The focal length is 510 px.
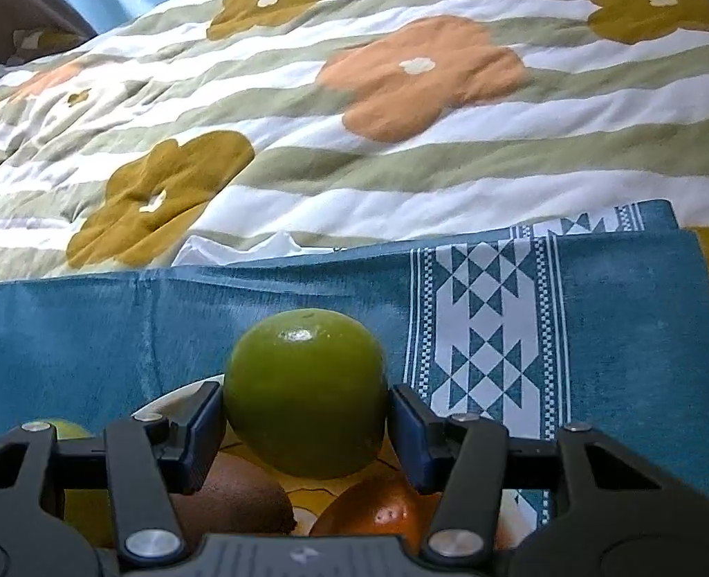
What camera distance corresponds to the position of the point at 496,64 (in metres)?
0.638

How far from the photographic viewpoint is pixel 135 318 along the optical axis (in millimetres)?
283

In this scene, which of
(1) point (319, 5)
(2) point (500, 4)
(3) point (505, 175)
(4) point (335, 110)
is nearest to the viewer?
(3) point (505, 175)

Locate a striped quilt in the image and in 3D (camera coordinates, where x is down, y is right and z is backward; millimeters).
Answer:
[296, 123], at (-222, -76, -671)

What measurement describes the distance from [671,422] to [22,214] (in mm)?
968

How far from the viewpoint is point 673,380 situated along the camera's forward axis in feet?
0.586

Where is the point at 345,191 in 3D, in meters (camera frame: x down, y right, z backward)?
(-0.112, -0.010, -0.591)

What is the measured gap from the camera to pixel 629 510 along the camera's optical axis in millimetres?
61

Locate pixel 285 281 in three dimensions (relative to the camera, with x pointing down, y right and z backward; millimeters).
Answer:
(-4, -37, -272)

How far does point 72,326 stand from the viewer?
0.293 metres

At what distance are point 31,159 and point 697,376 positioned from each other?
1.098 metres

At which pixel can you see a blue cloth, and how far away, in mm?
(75, 345), 284 mm

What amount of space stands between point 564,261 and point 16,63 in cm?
180.4

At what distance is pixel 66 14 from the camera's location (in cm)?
132.5

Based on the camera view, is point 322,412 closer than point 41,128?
Yes

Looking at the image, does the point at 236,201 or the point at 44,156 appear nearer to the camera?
the point at 236,201

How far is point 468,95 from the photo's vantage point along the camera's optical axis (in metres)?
0.620

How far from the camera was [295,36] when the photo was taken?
823mm

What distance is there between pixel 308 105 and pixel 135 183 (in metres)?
0.284
